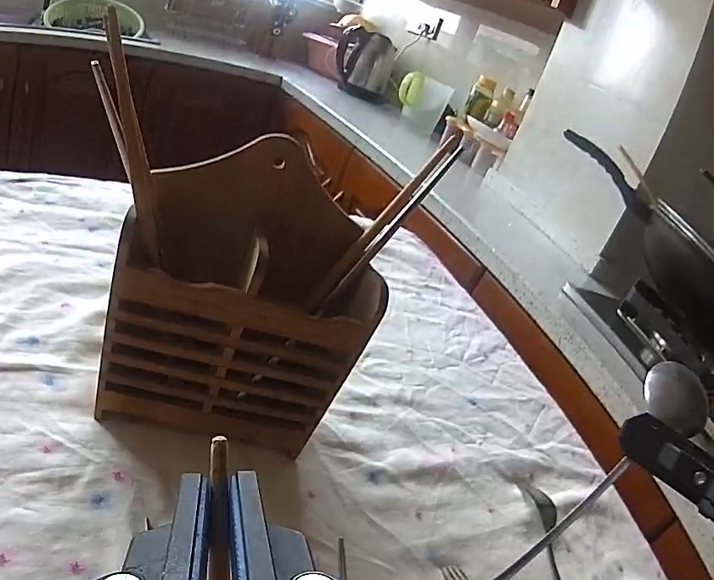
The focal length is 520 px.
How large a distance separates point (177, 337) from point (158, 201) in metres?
0.081

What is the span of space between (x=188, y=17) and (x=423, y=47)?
2.671 feet

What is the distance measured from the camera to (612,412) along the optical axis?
57.6 centimetres

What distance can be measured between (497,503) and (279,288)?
0.252 metres

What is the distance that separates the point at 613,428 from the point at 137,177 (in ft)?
1.898

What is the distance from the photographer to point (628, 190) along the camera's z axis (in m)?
0.783

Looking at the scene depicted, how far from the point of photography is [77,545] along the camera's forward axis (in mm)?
217

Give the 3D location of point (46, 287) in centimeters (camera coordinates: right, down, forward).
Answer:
(-24.4, -0.7, 36.4)

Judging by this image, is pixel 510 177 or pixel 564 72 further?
pixel 510 177

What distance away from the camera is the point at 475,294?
801 millimetres

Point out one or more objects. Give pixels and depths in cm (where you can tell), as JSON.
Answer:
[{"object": "spoon", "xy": [676, 396]}, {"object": "wok", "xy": [705, 290]}, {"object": "wooden utensil holder", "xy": [238, 349], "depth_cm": 28.7}]

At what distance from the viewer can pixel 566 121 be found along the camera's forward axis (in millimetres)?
1023

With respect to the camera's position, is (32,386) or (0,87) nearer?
(32,386)

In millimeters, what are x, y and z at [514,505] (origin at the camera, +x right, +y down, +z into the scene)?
(142, 172, 403)

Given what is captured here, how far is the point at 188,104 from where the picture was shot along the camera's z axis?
4.315 ft

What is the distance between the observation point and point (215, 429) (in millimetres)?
316

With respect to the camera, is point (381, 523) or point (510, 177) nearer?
point (381, 523)

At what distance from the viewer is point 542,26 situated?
49.70 inches
